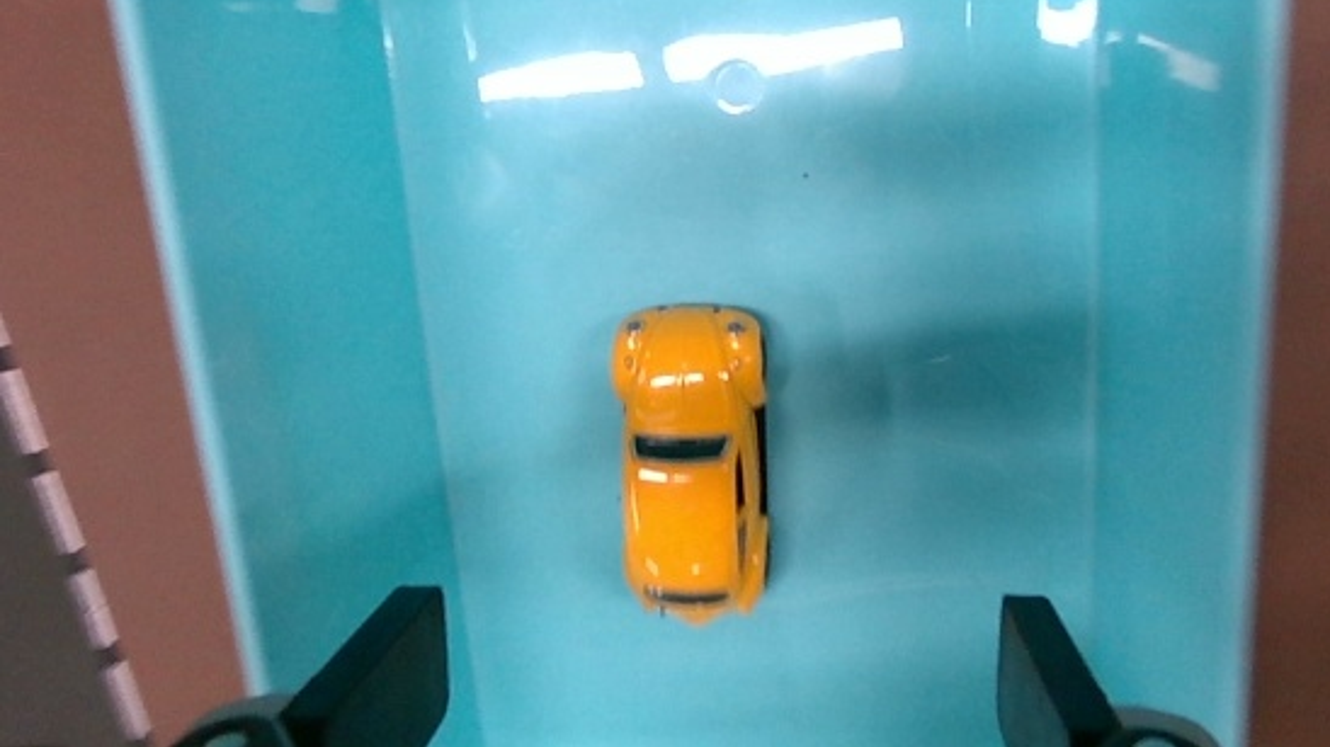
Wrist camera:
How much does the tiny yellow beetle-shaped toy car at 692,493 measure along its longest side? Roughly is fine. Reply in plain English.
Around 10 centimetres long.
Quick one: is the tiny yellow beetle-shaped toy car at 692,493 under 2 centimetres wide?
No.
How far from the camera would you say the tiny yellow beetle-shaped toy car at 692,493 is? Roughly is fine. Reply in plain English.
Around 28 centimetres.
